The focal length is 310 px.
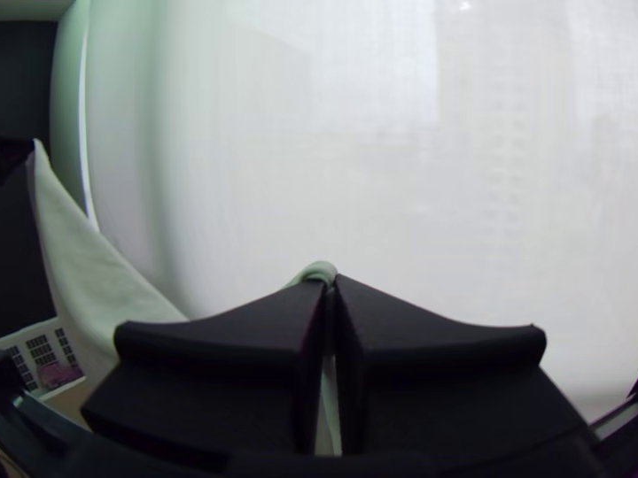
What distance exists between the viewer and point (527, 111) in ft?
0.99

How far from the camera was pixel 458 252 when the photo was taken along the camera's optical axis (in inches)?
16.29

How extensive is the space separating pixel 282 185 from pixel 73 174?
102.2 cm

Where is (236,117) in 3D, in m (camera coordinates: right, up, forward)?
(-0.149, 0.212, 0.494)

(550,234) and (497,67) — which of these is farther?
(550,234)

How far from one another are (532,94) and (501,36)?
0.09 m

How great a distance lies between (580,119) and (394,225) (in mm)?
319

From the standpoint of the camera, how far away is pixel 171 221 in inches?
26.42

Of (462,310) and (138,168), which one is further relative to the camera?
(138,168)

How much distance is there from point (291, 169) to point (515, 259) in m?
0.38

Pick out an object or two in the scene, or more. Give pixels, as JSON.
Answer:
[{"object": "shirt", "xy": [102, 283]}]

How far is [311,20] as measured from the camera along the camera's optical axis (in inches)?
14.88

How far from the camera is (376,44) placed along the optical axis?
13.97 inches

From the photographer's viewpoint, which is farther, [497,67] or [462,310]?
[462,310]

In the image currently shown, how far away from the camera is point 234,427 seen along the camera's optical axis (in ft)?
0.11

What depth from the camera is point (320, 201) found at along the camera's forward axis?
1.583ft

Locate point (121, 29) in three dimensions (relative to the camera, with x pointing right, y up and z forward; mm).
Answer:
(-576, 567, 571)

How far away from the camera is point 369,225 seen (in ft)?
1.51
